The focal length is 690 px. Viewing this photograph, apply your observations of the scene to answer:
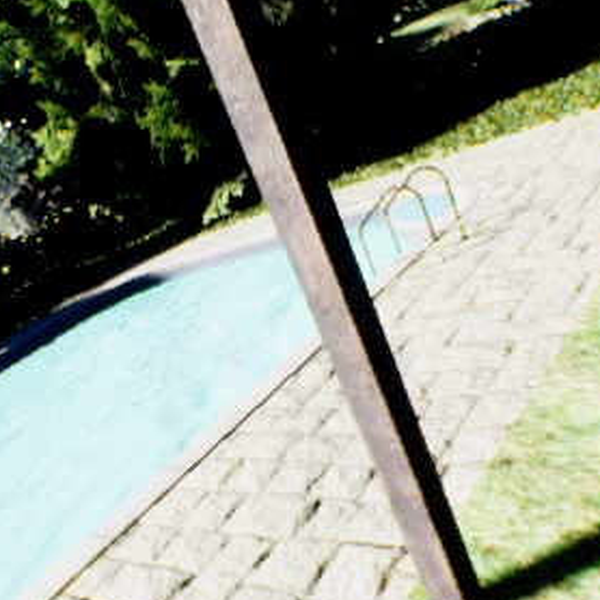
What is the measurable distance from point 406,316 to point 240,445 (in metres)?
2.22

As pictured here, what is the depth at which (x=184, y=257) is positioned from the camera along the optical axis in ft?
53.7

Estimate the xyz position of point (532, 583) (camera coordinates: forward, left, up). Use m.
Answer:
(2.98, -0.97, -1.22)

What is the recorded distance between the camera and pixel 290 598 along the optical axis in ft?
11.2

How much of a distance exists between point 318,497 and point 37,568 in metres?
7.35

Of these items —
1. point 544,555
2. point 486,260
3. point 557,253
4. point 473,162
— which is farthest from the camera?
point 473,162

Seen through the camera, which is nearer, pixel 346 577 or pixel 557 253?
pixel 346 577

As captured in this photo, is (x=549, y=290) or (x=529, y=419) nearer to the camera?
(x=529, y=419)

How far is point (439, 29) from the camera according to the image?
4011cm

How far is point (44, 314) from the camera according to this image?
17454mm

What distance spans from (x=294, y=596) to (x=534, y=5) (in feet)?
76.8

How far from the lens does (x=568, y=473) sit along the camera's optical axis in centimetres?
361

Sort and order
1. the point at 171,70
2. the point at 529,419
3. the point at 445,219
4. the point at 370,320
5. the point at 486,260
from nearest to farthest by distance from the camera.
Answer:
the point at 370,320 < the point at 529,419 < the point at 486,260 < the point at 445,219 < the point at 171,70

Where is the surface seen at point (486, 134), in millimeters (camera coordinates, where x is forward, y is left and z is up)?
(15184, -3702, 3282)

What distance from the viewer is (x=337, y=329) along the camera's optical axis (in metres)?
2.54

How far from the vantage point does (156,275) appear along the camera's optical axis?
1661cm

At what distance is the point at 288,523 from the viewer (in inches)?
160

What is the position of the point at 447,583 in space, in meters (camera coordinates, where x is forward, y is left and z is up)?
(2.81, -0.59, -1.17)

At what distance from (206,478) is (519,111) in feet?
43.5

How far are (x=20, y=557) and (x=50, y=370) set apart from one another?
5840 millimetres

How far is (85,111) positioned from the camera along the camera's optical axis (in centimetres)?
2133

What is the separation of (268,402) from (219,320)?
10688mm
